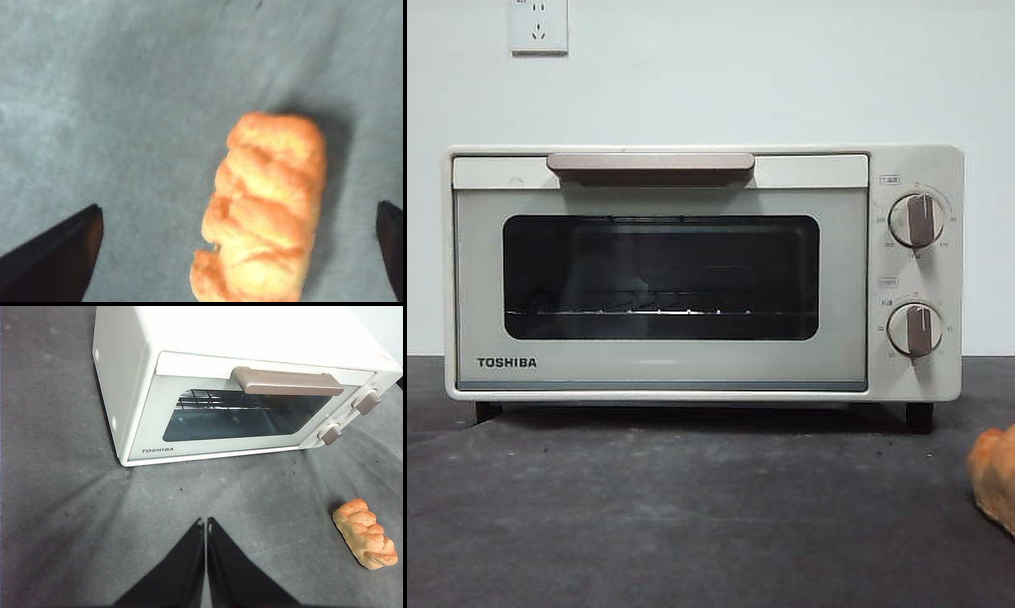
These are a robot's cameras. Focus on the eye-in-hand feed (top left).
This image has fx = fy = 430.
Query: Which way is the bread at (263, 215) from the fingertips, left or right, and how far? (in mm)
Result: right 11 mm
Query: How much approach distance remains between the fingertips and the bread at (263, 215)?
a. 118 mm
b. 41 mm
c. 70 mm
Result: c.
